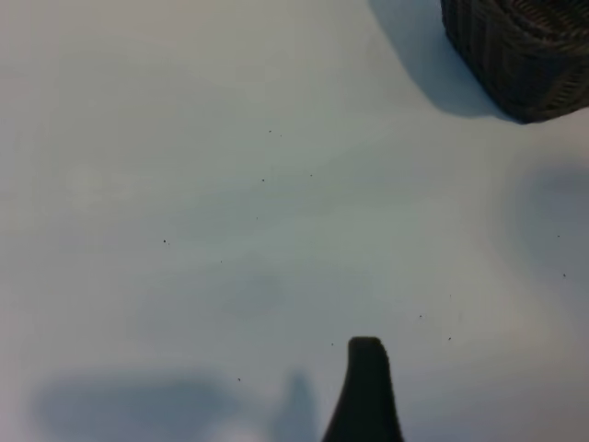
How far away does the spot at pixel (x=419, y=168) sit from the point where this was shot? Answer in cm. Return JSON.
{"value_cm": 38.9}
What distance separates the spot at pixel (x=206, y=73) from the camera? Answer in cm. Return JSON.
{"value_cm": 44.4}
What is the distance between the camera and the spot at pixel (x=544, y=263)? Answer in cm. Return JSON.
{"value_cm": 34.6}
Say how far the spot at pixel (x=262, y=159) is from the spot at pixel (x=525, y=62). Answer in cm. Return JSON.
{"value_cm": 21.2}
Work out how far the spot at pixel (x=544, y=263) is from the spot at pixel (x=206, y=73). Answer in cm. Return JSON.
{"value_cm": 32.6}
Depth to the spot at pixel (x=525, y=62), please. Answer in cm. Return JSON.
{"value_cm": 35.6}
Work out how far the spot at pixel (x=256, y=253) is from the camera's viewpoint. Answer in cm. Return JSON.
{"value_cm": 34.5}
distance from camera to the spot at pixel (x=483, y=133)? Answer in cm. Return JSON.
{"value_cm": 40.9}
